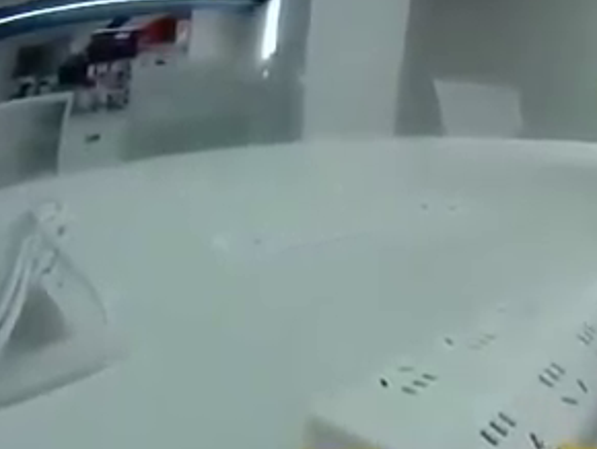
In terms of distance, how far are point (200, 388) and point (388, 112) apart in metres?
2.768

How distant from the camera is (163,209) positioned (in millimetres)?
424

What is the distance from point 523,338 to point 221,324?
0.162m

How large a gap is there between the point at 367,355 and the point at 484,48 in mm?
3203

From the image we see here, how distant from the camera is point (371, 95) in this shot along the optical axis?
269.3cm

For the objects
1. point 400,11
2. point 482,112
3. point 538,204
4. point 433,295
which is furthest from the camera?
point 400,11

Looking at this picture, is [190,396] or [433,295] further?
[433,295]

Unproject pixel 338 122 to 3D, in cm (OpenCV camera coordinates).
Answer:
(23.0, -63.1, 268.0)

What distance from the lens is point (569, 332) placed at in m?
0.174

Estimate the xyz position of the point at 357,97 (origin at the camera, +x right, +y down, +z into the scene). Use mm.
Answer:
(337, -793, 2662)

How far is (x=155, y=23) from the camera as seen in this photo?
4.117m

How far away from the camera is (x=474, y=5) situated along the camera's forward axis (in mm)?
2841

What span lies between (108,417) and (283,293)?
13.5cm

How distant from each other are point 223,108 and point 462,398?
1018 mm

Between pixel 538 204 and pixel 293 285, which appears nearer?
pixel 293 285

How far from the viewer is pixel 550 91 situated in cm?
236.6

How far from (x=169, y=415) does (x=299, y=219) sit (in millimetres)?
240

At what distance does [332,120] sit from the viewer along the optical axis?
8.733 feet

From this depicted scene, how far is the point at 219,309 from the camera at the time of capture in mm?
257

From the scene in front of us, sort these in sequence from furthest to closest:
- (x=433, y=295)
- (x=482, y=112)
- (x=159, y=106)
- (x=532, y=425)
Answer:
(x=482, y=112) > (x=159, y=106) > (x=433, y=295) > (x=532, y=425)

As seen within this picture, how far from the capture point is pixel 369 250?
1.077 ft

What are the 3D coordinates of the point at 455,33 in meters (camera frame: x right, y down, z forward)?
(1.137, -1.529, 3.057)

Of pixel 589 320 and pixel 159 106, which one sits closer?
pixel 589 320
